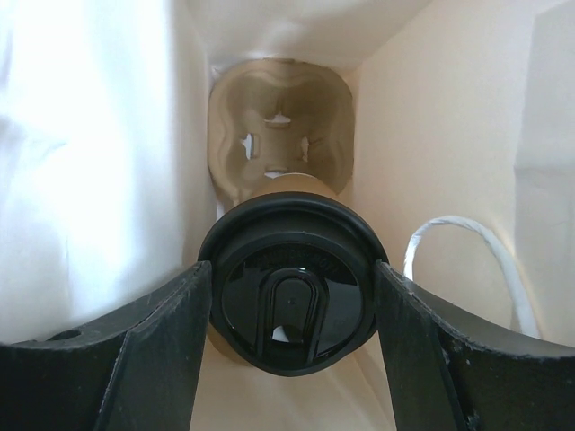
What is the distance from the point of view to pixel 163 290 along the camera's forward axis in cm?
10.3

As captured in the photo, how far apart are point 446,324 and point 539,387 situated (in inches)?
1.24

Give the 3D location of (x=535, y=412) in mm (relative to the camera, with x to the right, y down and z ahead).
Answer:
(33, 26, 47)

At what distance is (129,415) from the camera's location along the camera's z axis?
0.239 ft

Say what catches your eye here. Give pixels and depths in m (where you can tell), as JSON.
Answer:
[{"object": "takeout coffee", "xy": [291, 285], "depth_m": 0.140}, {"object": "cardboard cup carrier", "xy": [279, 135]}, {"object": "bag", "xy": [448, 117]}]

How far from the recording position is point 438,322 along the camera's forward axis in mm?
78

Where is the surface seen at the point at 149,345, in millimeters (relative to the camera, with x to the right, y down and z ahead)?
(-33, 28, 79)

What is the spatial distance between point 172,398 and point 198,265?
0.149 ft

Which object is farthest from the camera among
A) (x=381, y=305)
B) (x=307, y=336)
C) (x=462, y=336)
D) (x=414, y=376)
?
(x=307, y=336)

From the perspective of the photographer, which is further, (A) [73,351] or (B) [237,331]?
(B) [237,331]

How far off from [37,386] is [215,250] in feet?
0.31

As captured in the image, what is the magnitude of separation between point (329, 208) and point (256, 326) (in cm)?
5.9

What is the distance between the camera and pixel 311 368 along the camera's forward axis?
152 millimetres

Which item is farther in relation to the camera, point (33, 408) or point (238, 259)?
point (238, 259)

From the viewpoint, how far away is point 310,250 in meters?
0.13

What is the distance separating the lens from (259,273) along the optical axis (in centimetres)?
13.8

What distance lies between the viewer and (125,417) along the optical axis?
0.232ft

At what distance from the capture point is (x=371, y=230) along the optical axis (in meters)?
0.14
